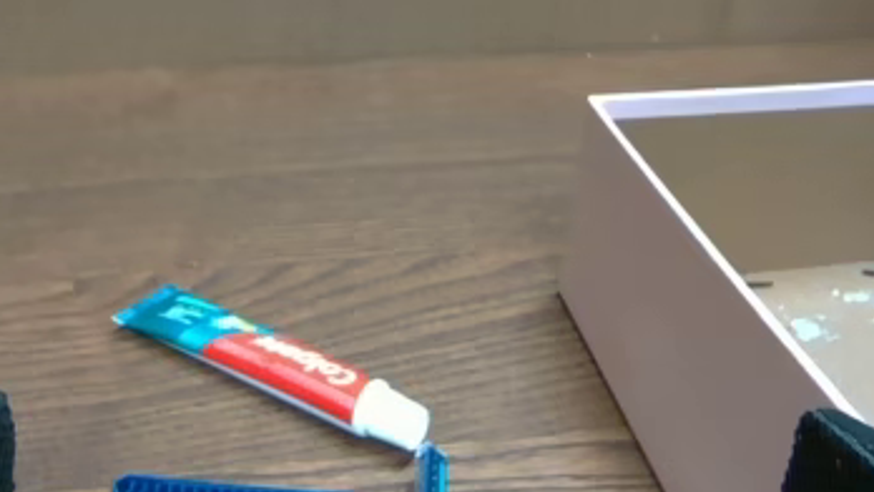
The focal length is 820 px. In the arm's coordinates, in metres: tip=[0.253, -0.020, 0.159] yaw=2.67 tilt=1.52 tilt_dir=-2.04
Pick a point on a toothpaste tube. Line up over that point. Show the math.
Toothpaste tube: pixel (239, 347)
Spot straight below the gripper: below the picture
Offset right in the picture ≈ -0.057 m
Offset up in the picture ≈ 0.181 m
Picture right, in the arm's axes = (cos(yaw), sin(yaw)) = (cos(2.67), sin(2.67)) = (-0.891, 0.454)
Picture up, in the arm's axes = (-sin(yaw), cos(yaw)) = (-0.454, -0.891)
Move = offset right × picture right + offset up × picture up = -0.057 × (-0.891, 0.454) + 0.181 × (-0.454, -0.891) = (-0.031, -0.187) m
Target = tip + move = (0.253, -0.020) + (-0.031, -0.187) = (0.222, -0.207) m
Distance to move = √((-0.031)² + (-0.187)²) = 0.190 m
Lined up before the move (within 0.02 m)? 0.190 ≥ 0.02, so no
